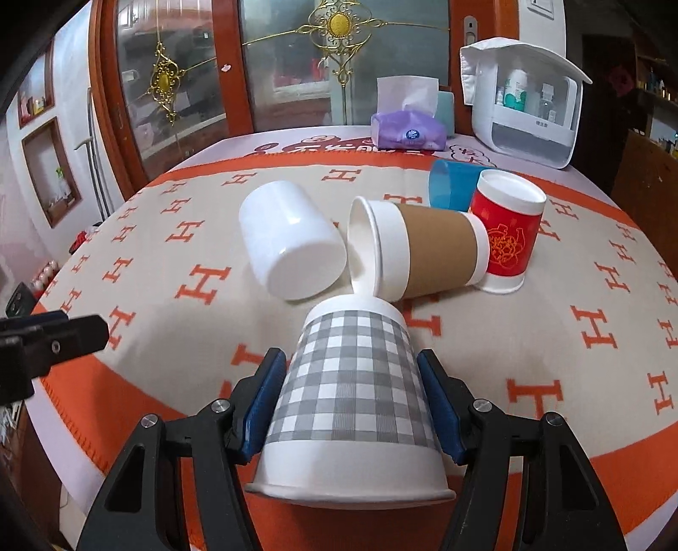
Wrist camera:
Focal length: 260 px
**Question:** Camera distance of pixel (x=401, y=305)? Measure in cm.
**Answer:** 17.7 centimeters

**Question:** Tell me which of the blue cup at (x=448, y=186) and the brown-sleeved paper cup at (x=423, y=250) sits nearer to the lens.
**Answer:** the brown-sleeved paper cup

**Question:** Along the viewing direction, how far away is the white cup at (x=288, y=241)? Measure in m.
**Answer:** 0.150 meters

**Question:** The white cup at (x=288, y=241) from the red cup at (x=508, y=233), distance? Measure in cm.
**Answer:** 14.4 centimeters

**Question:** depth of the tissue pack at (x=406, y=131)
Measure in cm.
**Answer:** 40.7 centimeters

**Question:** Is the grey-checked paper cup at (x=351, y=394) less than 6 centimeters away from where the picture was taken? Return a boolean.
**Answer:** false

